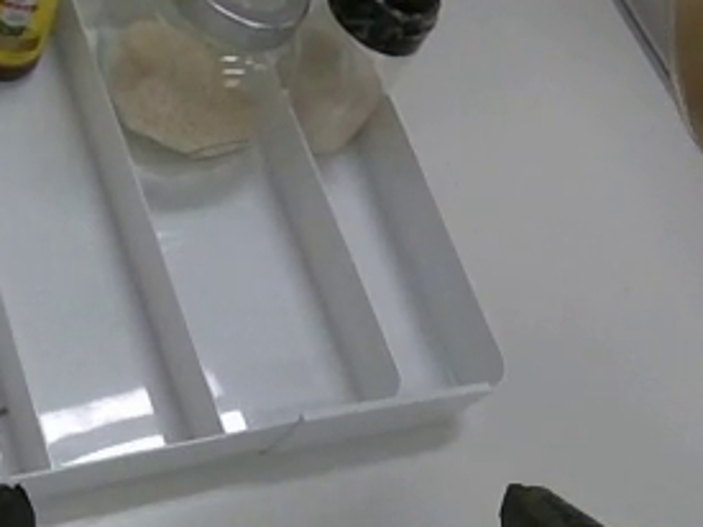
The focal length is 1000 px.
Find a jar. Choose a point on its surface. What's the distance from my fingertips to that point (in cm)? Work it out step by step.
Where the fingertips would meet: pixel (263, 505), depth ~ 14.9 cm
Jar: pixel (198, 24), depth ~ 45.1 cm
Forward = object depth - fingertip depth = 45.1 - 14.9 = 30.2 cm
Right of the fingertips ~ -4.2 cm
Down from the fingertips ~ -18.4 cm
Total distance = sqrt(forward**2 + right**2 + down**2) = sqrt(30.2**2 + (-4.2)**2 + (-18.4)**2) = 35.6 cm
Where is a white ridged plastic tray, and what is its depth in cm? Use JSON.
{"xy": [44, 310], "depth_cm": 46.0}
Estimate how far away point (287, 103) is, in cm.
54.6
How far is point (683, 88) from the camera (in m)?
0.317
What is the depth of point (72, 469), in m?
0.401
